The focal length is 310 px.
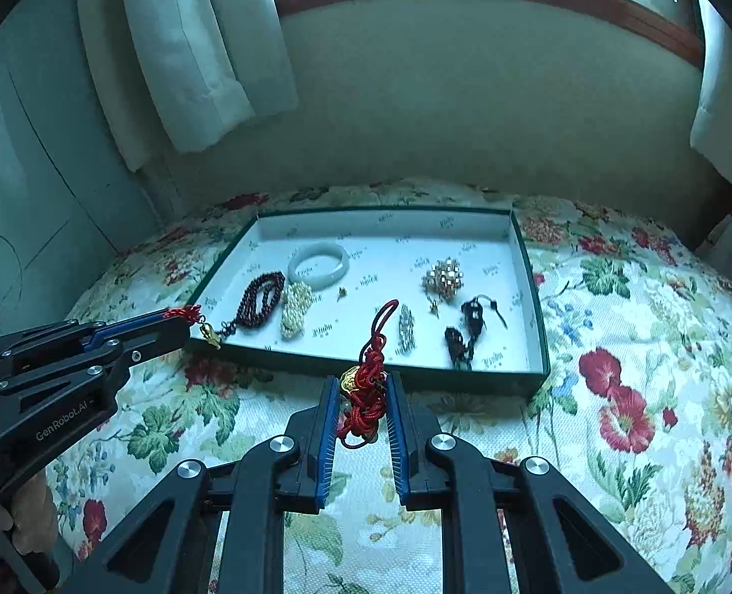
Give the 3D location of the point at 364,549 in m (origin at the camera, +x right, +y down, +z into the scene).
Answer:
(0.000, 0.158, 0.146)

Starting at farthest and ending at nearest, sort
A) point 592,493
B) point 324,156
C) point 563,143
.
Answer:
1. point 324,156
2. point 563,143
3. point 592,493

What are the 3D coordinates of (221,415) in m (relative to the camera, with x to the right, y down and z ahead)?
(-0.124, 0.101, 0.229)

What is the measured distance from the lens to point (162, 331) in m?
0.134

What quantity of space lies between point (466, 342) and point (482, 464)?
0.186 meters

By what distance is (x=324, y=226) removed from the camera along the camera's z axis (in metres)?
0.387

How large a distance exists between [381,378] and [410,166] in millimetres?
511

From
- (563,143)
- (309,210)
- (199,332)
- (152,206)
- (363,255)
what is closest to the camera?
(199,332)

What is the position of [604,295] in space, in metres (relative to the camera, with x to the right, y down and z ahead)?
(0.253, -0.004, 0.254)

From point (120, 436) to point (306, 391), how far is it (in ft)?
0.707

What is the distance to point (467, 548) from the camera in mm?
42

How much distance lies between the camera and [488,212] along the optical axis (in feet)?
1.066

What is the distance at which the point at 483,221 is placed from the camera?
0.332 meters

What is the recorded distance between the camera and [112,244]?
1.886 feet

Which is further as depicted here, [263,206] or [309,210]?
[263,206]

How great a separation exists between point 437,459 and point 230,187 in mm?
728

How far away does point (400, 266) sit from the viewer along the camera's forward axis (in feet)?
1.068

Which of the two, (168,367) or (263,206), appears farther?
(263,206)

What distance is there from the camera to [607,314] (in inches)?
9.34

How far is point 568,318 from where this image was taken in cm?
24.4

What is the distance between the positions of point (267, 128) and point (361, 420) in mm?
606

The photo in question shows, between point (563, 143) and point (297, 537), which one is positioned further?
point (563, 143)

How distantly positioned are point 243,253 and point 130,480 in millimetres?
301
